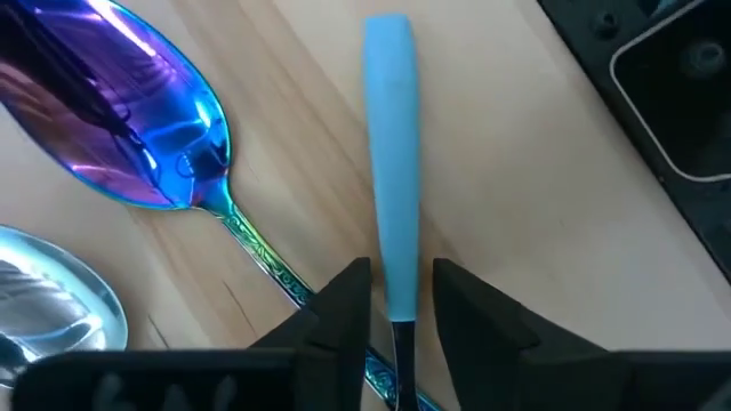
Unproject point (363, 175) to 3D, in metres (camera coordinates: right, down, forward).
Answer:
(-0.001, -0.009, 0.098)

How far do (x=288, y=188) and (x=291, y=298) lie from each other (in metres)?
0.029

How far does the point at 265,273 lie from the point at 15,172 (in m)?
0.069

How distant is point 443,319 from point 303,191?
0.159 feet

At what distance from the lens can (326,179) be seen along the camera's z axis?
9.8cm

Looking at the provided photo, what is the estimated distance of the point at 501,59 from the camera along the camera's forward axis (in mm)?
101

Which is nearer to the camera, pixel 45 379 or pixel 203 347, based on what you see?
pixel 45 379

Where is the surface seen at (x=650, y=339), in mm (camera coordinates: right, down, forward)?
(78, 36, 101)

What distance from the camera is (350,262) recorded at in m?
0.098

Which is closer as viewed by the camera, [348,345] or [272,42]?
[348,345]

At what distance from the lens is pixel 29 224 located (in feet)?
0.308

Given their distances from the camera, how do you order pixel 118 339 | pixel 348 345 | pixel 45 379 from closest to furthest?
pixel 45 379 → pixel 348 345 → pixel 118 339

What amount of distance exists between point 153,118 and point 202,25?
0.097 ft

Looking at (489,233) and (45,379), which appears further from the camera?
(489,233)

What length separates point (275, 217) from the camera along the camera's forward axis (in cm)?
9.7

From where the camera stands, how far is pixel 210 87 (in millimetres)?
96

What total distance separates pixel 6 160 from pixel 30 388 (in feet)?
0.292

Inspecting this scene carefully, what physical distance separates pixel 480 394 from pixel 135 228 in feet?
0.299

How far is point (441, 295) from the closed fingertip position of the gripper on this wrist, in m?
0.018

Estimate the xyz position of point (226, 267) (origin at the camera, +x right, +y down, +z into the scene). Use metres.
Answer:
(-0.037, 0.015, 0.096)

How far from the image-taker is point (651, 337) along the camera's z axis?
0.101 m

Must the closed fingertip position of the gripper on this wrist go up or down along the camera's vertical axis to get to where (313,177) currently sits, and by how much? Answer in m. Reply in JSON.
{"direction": "up", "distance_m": 0.027}

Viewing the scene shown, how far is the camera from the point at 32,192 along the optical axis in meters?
0.094

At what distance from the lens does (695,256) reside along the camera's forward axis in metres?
0.103

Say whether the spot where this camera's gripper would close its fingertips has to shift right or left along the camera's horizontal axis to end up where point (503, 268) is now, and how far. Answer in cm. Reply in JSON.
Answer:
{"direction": "right", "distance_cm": 2.6}

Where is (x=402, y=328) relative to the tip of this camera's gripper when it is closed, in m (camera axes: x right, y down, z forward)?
(-0.001, 0.011, -0.015)

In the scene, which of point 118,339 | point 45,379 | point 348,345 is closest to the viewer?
point 45,379
